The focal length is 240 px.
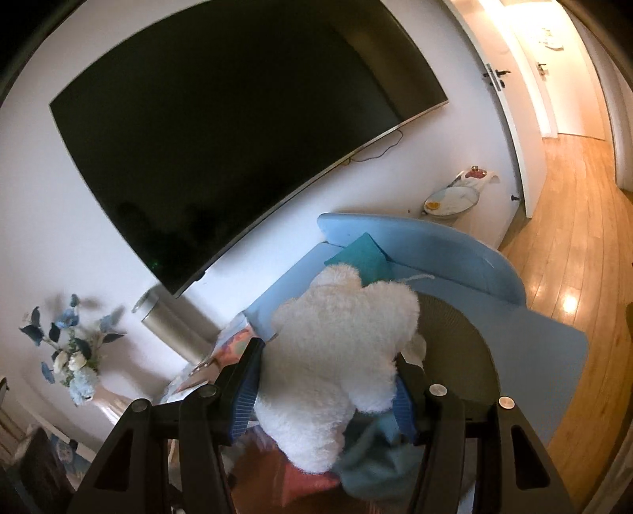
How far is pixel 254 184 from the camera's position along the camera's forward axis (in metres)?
0.408

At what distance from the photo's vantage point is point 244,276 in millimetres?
547

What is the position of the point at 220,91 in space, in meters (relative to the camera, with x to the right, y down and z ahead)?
(-0.180, -0.346, 0.320)

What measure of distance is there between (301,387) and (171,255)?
1.274 feet

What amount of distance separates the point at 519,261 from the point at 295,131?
1.336 metres

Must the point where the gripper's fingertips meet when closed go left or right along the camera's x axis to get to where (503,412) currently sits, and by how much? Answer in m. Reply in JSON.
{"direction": "right", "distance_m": 0.056}

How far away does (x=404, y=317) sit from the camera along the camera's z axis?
0.086 meters

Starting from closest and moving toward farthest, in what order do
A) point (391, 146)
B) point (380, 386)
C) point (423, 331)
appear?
1. point (380, 386)
2. point (423, 331)
3. point (391, 146)

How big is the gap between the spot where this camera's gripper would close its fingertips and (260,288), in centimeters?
46.6

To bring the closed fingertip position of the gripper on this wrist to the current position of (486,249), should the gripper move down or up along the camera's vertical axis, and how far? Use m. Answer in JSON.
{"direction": "up", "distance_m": 0.072}

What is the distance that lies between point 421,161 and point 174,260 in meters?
0.777

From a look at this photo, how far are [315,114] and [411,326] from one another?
48.8 cm

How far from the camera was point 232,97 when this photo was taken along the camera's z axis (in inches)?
13.15

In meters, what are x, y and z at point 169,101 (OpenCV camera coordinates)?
(-0.266, -0.318, 0.283)

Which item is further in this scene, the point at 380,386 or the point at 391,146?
the point at 391,146

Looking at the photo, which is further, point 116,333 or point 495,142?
point 495,142

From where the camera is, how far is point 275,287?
1.838 ft

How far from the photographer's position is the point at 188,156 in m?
0.337

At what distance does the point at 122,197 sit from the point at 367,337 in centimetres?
44.3

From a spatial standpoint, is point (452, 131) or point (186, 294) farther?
point (452, 131)

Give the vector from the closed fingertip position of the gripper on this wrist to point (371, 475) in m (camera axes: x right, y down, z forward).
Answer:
(0.039, 0.114, 0.011)

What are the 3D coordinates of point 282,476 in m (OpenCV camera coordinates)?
(-0.035, 0.189, 0.177)

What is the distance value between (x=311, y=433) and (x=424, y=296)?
0.189m

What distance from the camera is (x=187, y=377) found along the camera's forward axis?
18.21 inches

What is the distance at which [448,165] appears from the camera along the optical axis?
2.556ft

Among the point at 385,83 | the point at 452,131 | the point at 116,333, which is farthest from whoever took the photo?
the point at 452,131

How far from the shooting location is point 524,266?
98.5 cm
